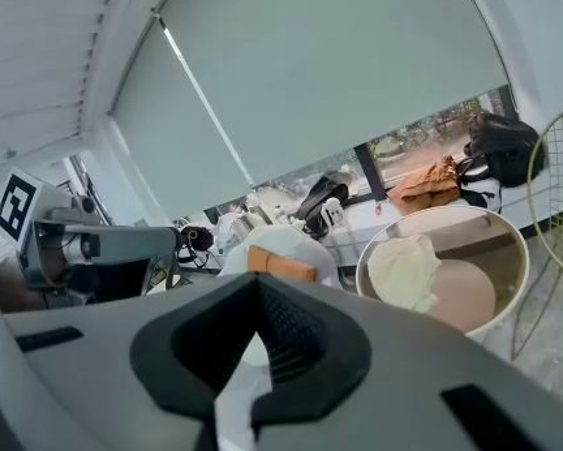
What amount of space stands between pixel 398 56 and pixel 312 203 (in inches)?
39.43

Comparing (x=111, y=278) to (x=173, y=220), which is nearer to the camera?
(x=111, y=278)

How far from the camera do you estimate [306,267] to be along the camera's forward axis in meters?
1.025

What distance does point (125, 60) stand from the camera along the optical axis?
1217 millimetres

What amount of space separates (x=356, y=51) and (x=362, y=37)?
8.3 cm

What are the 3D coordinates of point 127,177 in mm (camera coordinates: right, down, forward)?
(-2072, -551, 2144)

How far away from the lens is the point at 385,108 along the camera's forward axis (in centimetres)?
86.2

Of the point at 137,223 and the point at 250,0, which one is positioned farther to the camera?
the point at 137,223

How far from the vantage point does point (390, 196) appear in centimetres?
111.3

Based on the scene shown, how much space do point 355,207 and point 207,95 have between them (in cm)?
135.5

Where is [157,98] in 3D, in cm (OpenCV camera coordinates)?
(-119.7, -117.7, 141.1)

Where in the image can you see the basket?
(511, 271)

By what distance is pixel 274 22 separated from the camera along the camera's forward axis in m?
0.756

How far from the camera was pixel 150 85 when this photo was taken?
135.1 centimetres

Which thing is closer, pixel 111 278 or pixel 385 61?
pixel 111 278

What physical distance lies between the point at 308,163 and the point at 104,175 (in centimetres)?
344.8

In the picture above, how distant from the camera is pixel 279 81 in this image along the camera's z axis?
97.3cm

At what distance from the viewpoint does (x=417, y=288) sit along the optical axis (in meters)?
0.544
